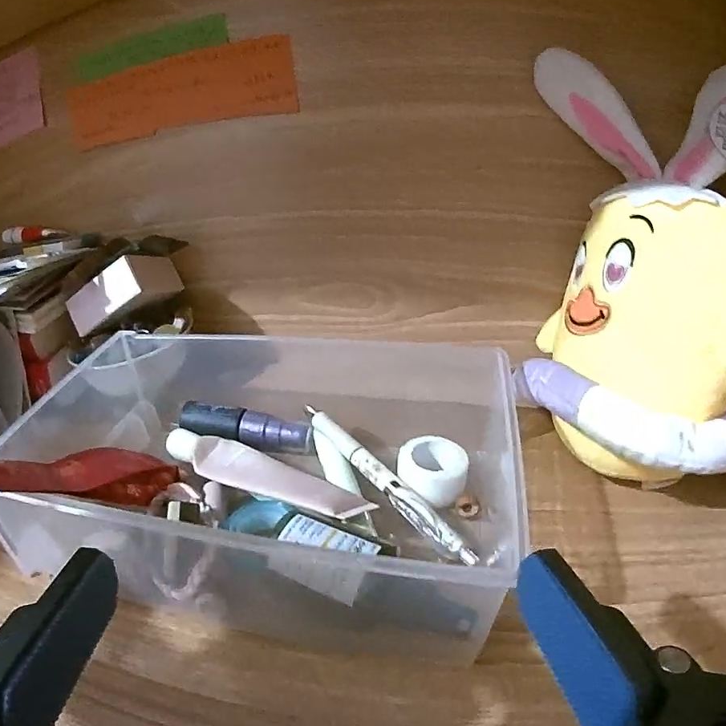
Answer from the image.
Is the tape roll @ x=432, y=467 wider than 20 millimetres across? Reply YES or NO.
YES
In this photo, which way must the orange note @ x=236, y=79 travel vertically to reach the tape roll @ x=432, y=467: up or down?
down
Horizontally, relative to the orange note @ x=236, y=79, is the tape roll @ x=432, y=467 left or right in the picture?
right
